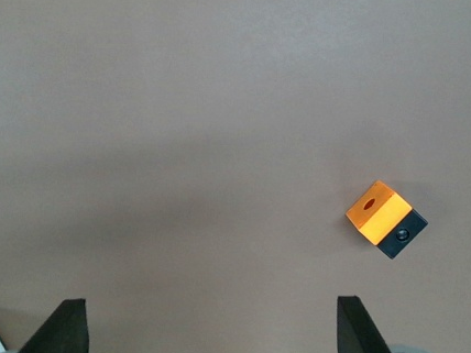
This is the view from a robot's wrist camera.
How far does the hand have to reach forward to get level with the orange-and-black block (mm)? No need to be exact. 391mm ahead.
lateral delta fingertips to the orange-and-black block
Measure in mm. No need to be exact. That's 201mm to the right.
